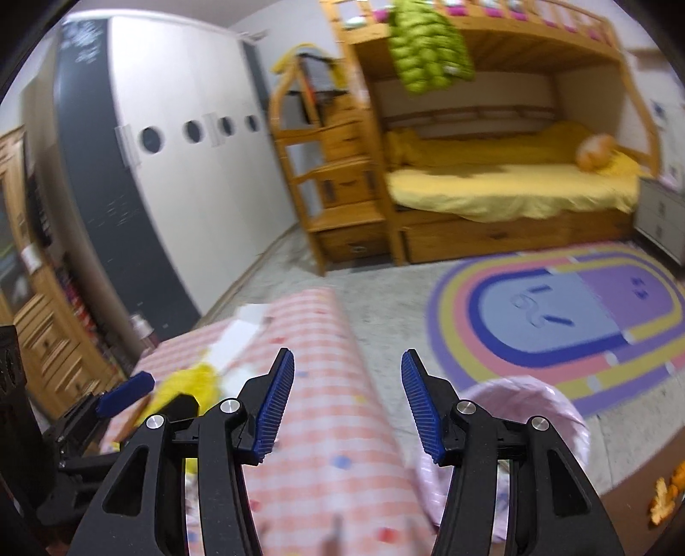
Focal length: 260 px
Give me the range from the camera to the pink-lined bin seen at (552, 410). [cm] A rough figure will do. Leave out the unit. 29
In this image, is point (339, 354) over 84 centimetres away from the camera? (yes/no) no
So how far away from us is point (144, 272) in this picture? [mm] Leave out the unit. 983
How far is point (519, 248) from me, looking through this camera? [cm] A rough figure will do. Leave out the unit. 111
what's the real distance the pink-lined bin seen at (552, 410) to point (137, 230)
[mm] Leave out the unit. 1549
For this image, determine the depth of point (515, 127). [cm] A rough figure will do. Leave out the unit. 177
